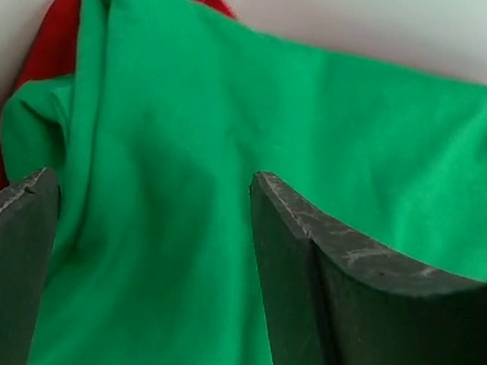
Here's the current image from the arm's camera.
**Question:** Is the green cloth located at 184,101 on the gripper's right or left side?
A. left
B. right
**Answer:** B. right

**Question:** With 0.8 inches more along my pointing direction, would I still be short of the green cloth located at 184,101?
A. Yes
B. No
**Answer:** A. Yes

